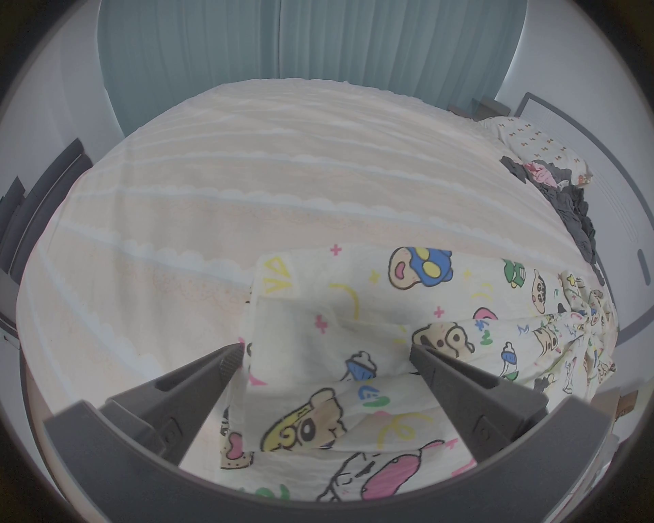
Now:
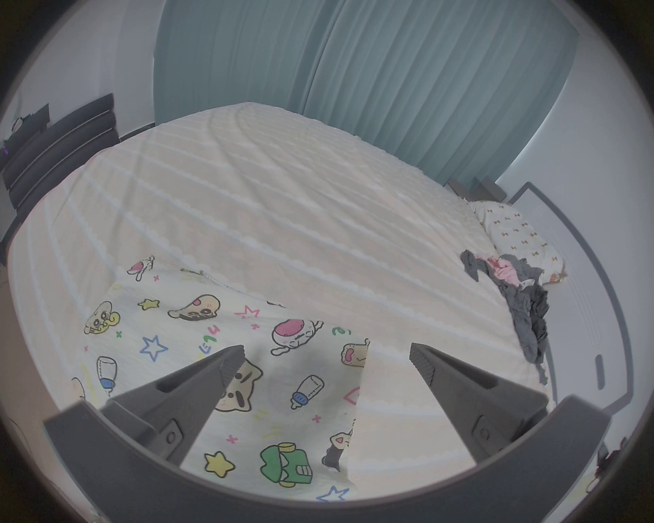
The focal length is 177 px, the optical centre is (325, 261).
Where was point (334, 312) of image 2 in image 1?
[444, 209]
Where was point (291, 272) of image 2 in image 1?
[374, 176]
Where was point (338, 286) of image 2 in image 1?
[430, 185]
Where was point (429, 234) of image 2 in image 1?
[467, 144]
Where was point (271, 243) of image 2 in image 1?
[332, 155]
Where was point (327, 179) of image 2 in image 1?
[347, 108]
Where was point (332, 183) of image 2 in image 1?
[355, 109]
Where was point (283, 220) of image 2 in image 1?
[330, 137]
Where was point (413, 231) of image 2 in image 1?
[453, 141]
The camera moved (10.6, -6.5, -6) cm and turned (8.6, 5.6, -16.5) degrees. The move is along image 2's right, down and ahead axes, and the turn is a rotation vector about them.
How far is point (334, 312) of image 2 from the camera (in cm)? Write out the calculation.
Match in image 1: (444, 209)
Lens distortion: too large to triangulate
Depth by eye ≈ 24.1 cm
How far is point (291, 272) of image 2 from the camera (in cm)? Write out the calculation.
Match in image 1: (374, 176)
Lens distortion: too large to triangulate
Depth by eye ≈ 25.5 cm
